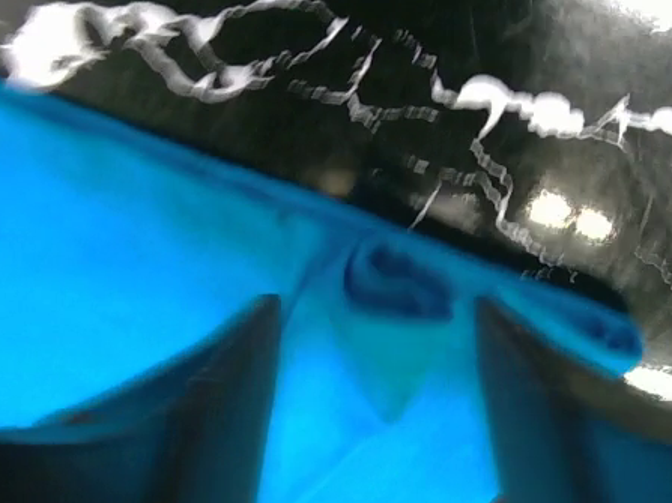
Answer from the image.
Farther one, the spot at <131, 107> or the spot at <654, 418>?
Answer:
the spot at <131, 107>
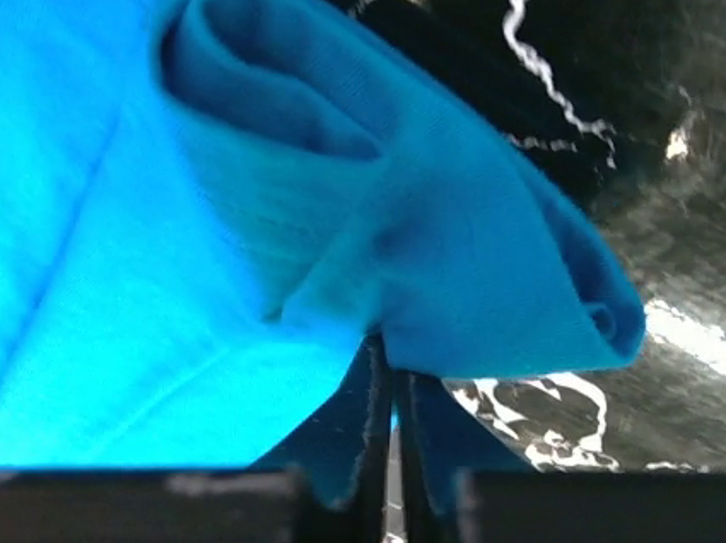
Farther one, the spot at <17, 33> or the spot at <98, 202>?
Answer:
the spot at <98, 202>
